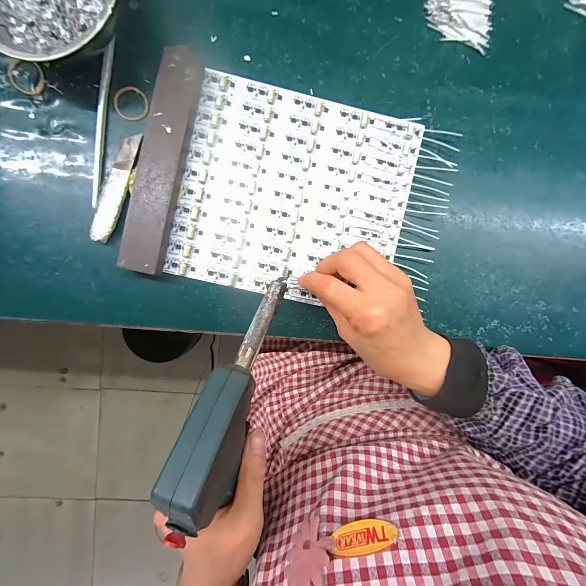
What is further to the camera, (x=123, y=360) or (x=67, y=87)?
(x=123, y=360)

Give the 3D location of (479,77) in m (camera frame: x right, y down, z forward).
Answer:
(0.191, -0.220, 0.284)

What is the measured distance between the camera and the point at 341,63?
274 millimetres

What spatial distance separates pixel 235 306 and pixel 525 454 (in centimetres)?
29.7

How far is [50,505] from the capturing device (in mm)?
1066

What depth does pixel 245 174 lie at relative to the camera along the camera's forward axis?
267 mm

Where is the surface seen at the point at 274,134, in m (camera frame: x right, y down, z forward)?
(-0.018, -0.154, 0.268)

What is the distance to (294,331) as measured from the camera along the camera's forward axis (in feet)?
0.92

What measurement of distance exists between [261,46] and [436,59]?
17.6 centimetres

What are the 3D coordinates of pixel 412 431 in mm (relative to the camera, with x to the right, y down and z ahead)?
(127, 148, 295)

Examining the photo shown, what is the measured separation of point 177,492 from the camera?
143mm

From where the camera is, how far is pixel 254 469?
0.20m

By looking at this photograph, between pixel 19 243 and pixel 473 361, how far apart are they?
42.6 centimetres

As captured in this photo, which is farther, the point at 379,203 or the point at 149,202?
the point at 379,203

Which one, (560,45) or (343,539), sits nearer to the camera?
(343,539)

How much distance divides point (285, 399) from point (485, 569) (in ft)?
0.77

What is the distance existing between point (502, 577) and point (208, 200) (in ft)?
1.07

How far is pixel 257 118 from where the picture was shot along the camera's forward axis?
0.27 m

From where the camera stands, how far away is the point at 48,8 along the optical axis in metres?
0.24

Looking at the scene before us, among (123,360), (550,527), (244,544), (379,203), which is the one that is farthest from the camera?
(123,360)

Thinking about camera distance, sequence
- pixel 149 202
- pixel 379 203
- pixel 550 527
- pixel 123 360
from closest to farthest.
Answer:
1. pixel 550 527
2. pixel 149 202
3. pixel 379 203
4. pixel 123 360

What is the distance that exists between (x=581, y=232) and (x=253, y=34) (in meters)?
0.39

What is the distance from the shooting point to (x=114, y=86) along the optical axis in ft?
0.84
